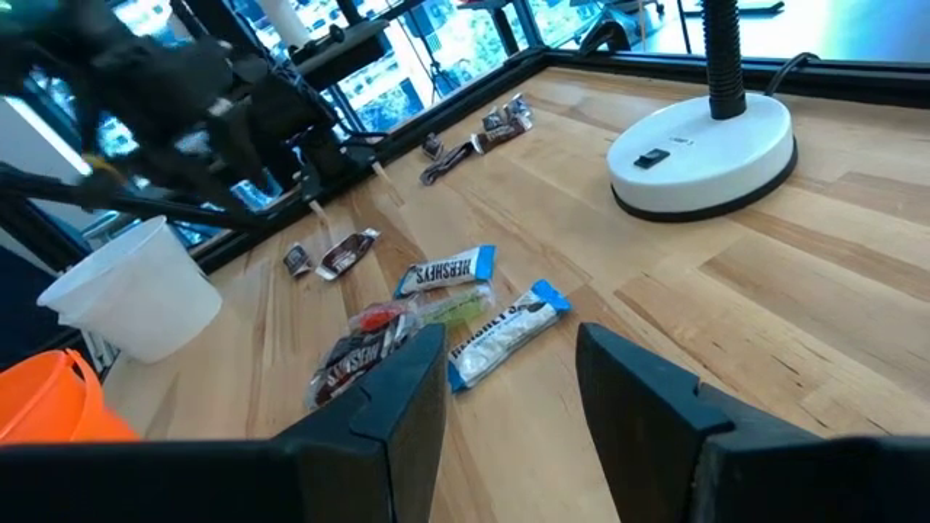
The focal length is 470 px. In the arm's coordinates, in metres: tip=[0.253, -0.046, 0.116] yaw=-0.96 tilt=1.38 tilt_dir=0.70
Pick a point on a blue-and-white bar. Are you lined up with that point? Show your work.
Blue-and-white bar: pixel (503, 333)
Where the gripper would land, going straight down: below the image
Gap right in the image ≈ -0.047 m
Gap up in the image ≈ 0.143 m
Image right, in the arm's axes = (cos(yaw), sin(yaw)) = (cos(-0.96), sin(-0.96)) = (0.574, -0.819)
Image up, in the arm's axes = (-sin(yaw), cos(yaw)) = (0.819, 0.574)
Move = gap right · image right + gap up · image up = -0.047 · (0.574, -0.819) + 0.143 · (0.819, 0.574) = (0.090, 0.121) m
New position = tip + move = (0.253, -0.046) + (0.090, 0.121) = (0.343, 0.075) m
Distance to move = √(0.090² + 0.121²) = 0.151 m
Lined up (within 0.02 m)? 0.151 ≥ 0.02, so no
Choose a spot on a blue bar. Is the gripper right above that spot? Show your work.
Blue bar: pixel (449, 269)
Where the gripper would land, going straight down: below the image
Gap right in the image ≈ -0.089 m
Gap up in the image ≈ 0.238 m
Image right, in the arm's axes = (cos(yaw), sin(yaw)) = (cos(-0.96), sin(-0.96)) = (0.574, -0.819)
Image up, in the arm's axes = (-sin(yaw), cos(yaw)) = (0.819, 0.574)
Move = gap right · image right + gap up · image up = -0.089 · (0.574, -0.819) + 0.238 · (0.819, 0.574) = (0.144, 0.210) m
New position = tip + move = (0.253, -0.046) + (0.144, 0.210) = (0.397, 0.164) m
Distance to move = √(0.144² + 0.210²) = 0.255 m
Lined up (within 0.02 m)? 0.255 ≥ 0.02, so no
